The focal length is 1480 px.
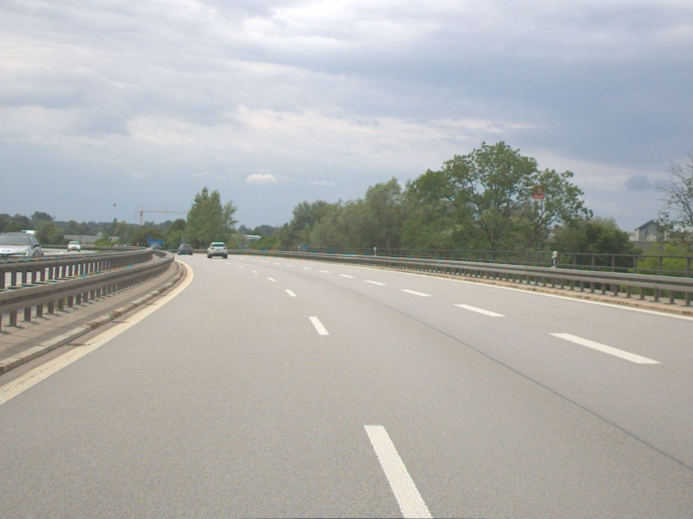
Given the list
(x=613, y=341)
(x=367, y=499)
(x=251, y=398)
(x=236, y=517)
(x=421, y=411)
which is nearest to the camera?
(x=236, y=517)

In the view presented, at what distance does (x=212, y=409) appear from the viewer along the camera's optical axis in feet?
43.7

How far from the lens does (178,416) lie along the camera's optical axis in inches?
503

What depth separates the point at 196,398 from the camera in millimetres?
14357

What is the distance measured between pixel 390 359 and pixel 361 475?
9.42 metres

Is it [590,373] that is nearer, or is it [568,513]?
[568,513]

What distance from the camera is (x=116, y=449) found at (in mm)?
10748

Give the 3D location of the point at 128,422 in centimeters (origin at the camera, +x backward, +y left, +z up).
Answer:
(-1250, 183, -136)

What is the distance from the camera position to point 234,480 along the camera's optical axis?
30.7ft

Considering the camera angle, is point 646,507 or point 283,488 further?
point 283,488

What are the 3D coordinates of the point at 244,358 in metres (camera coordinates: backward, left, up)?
(-19.18, 1.31, -1.27)

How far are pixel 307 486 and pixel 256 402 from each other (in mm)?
4713

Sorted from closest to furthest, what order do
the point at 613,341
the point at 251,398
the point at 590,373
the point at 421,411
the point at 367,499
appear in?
1. the point at 367,499
2. the point at 421,411
3. the point at 251,398
4. the point at 590,373
5. the point at 613,341

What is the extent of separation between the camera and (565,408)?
45.1ft

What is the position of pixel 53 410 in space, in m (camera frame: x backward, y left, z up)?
(-13.19, 2.60, -1.34)

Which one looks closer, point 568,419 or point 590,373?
point 568,419

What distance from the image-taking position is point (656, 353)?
20.0 meters

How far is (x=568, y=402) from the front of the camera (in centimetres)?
1427

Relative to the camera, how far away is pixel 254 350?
65.8ft

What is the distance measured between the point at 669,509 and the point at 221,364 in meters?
10.2

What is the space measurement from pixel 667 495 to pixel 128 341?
564 inches

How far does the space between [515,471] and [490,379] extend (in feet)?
21.7

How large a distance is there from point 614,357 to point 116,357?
6.44 meters
